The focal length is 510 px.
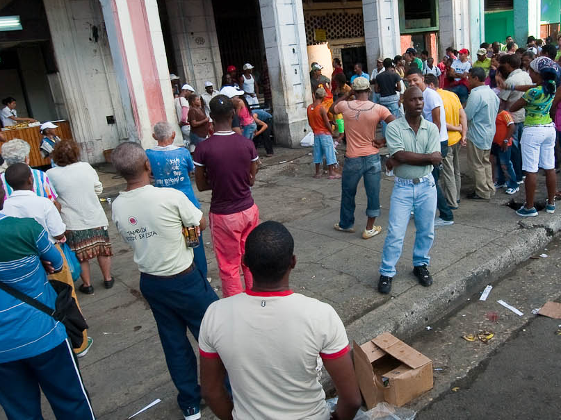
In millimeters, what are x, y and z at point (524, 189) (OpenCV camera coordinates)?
(3476, -298, 6928)

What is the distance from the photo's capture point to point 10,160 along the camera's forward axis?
4.50 metres

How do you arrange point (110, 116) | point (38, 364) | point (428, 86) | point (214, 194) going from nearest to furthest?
point (38, 364) < point (214, 194) < point (428, 86) < point (110, 116)

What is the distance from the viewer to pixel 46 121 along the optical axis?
12.6m

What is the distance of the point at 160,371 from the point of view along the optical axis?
12.8 ft

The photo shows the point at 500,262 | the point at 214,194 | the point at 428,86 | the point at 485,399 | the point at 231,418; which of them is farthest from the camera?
the point at 428,86

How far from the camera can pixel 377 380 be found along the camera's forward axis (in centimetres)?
334

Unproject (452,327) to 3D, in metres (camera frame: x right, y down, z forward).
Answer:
(1.45, 0.98, 4.22)

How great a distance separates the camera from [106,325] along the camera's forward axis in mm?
4748

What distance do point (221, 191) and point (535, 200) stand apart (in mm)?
4375

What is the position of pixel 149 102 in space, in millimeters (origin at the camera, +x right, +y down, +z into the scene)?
(-2367, -2000, 9537)

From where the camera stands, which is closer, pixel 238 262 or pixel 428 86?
pixel 238 262

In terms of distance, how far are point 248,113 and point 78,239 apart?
451 cm

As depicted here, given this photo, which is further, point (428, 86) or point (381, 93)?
point (381, 93)

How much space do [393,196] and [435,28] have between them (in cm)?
1409

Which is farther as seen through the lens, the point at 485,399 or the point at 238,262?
the point at 238,262

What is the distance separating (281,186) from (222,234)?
4.66m

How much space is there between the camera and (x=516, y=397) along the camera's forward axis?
3.24m

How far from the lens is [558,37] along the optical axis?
620 inches

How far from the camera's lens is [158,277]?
10.4 feet

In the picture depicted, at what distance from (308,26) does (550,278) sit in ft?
39.2

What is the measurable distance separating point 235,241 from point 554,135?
3982 millimetres

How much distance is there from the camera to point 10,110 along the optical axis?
1112 centimetres
